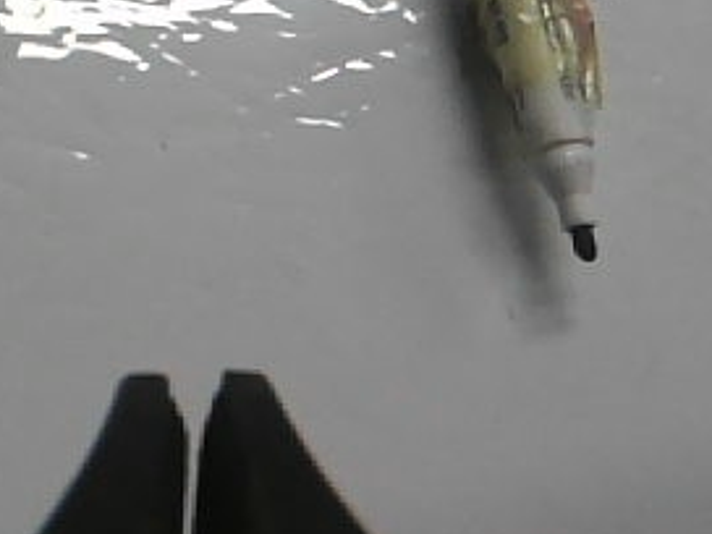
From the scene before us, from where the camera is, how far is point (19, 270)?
0.261 meters

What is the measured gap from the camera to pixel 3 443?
252mm

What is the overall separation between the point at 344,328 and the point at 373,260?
16 mm

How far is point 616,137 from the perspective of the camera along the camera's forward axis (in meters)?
0.300

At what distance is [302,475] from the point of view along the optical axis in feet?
0.317

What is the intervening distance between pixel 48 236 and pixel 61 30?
4.8cm

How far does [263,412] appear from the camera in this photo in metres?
0.106

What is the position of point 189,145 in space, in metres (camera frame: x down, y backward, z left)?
(-0.026, -0.277, 0.036)

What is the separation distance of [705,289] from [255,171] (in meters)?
0.100

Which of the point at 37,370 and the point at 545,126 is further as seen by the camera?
the point at 545,126

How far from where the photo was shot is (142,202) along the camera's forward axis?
27.1 centimetres

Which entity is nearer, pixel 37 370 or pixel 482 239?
pixel 37 370

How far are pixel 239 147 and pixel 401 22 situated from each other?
0.164 feet

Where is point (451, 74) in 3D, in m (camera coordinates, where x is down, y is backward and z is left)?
(-0.044, -0.295, -0.022)

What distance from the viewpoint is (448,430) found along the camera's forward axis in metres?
0.273

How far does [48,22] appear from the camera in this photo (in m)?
0.277

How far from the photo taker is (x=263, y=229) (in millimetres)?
275

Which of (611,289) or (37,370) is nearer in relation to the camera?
(37,370)

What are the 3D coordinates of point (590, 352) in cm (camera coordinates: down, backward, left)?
(1.7, -28.4, -4.8)

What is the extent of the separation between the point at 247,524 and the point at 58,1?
0.213m

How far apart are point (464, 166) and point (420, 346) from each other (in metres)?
0.042
